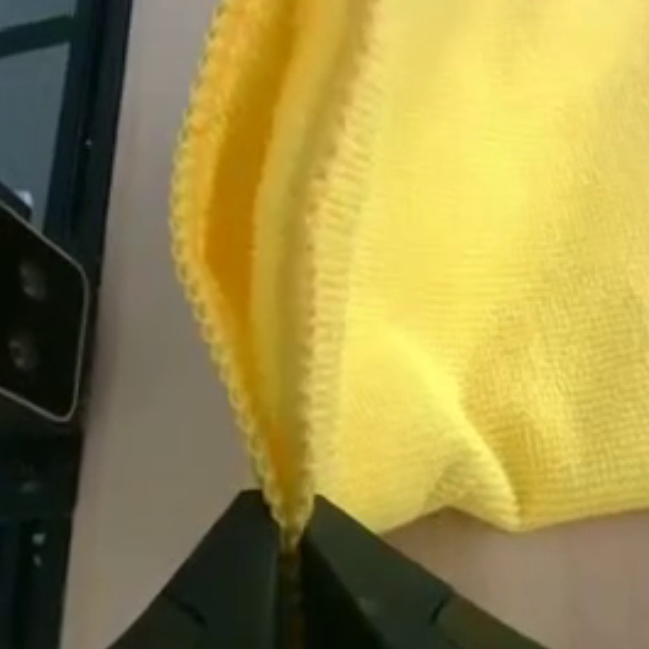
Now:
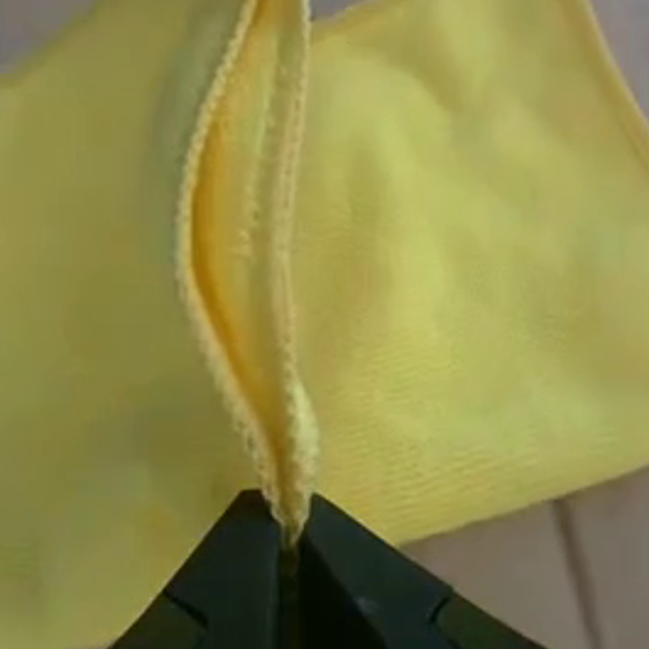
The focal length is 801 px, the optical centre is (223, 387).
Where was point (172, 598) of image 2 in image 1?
on the gripper
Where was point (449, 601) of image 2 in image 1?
on the gripper
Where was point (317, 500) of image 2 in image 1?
on the gripper
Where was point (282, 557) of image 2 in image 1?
on the gripper
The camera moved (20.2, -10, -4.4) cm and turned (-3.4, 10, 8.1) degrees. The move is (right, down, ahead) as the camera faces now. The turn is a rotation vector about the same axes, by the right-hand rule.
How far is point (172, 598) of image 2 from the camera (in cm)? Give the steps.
Match in image 1: it moves with the camera, so can't triangulate
Depth by eye ≈ 7.3 cm
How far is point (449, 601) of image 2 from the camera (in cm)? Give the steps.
Match in image 1: it moves with the camera, so can't triangulate
Depth by eye ≈ 7.4 cm
